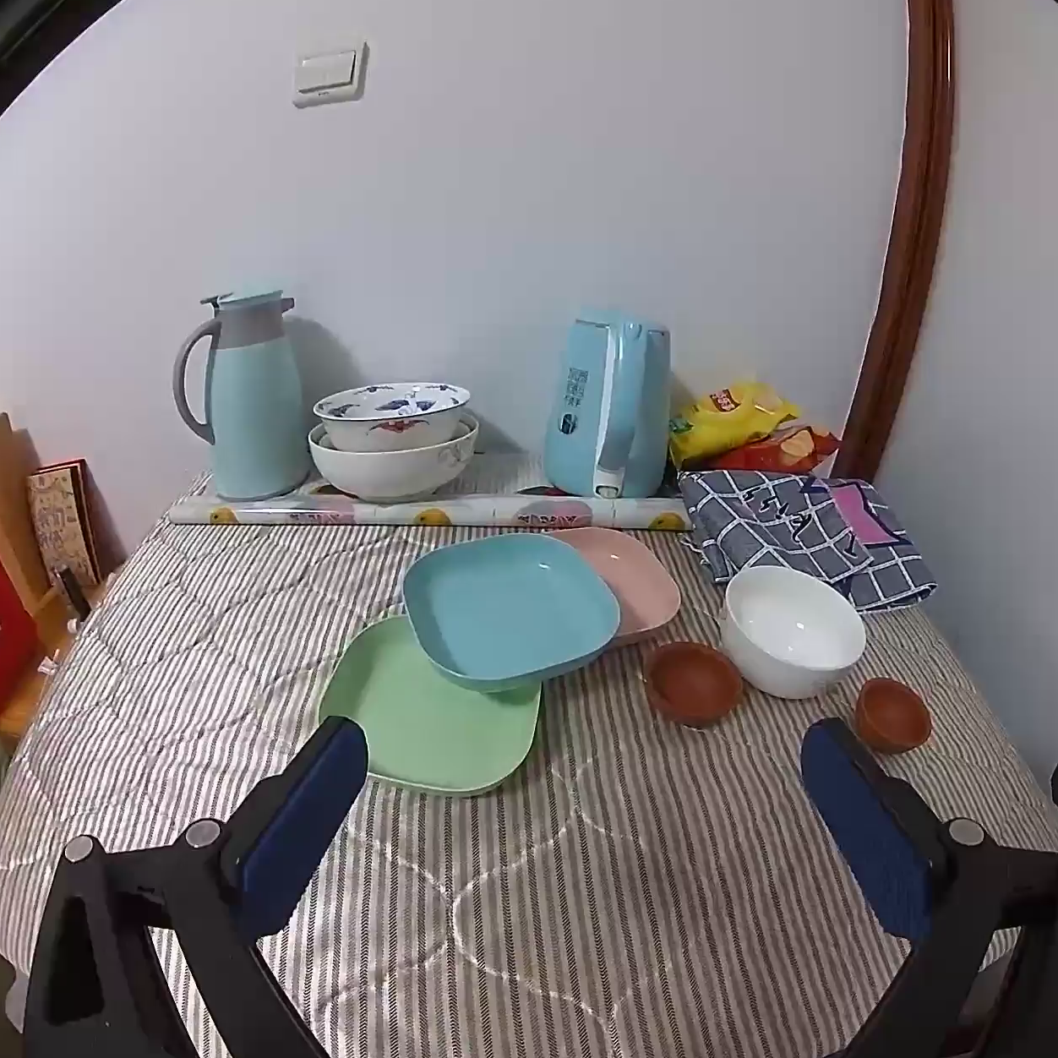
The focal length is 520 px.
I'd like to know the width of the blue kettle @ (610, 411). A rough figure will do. approx. 5 inches
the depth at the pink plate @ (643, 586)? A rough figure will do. approx. 18 inches
